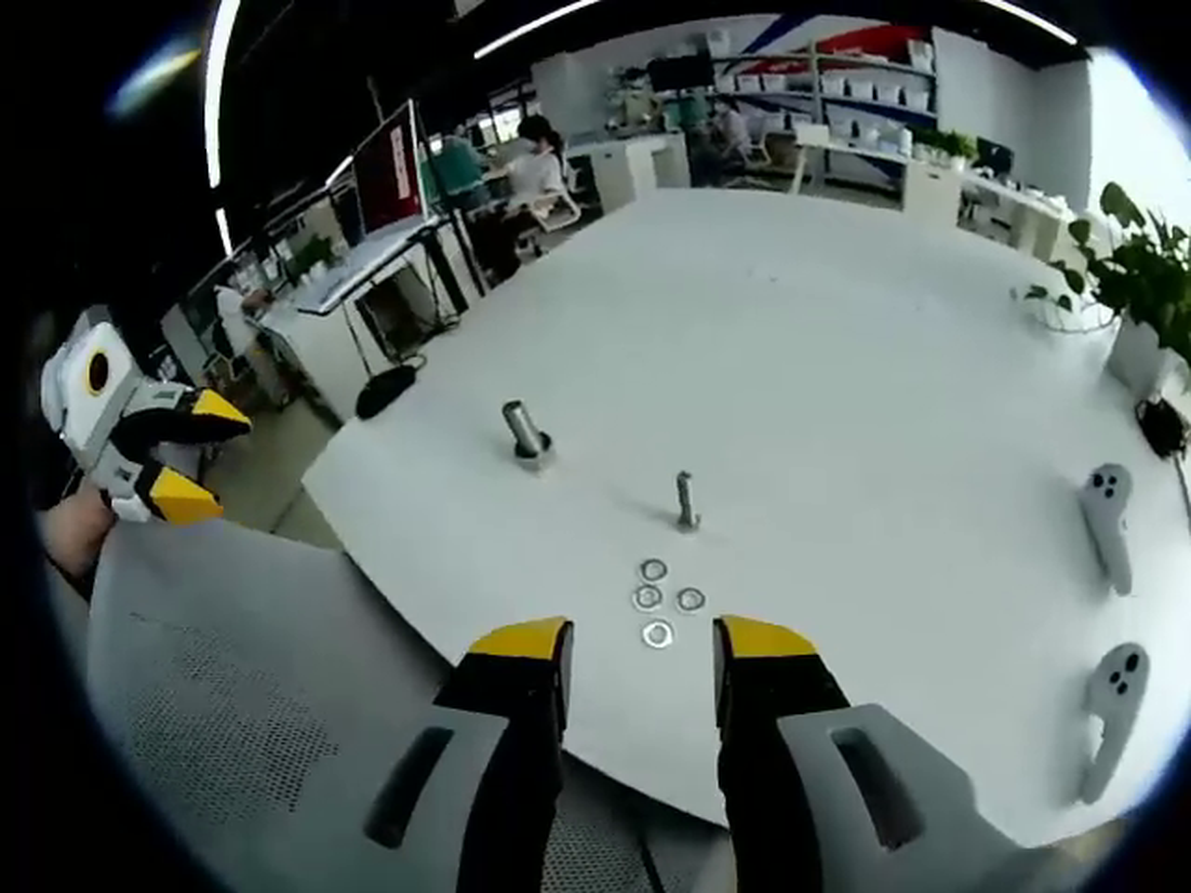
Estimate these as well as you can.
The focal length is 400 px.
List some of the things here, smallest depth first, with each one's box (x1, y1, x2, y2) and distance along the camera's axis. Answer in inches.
metal washer: [642, 620, 674, 649], 8.9 in
metal washer: [676, 588, 707, 614], 9.4 in
metal washer: [633, 584, 664, 612], 9.7 in
metal washer: [638, 558, 668, 584], 10.2 in
small metal bolt: [677, 471, 700, 532], 10.6 in
white desk: [305, 190, 1191, 843], 12.0 in
small metal bolt: [502, 400, 545, 458], 12.6 in
white desk: [257, 218, 478, 420], 56.5 in
white desk: [566, 132, 690, 214], 111.7 in

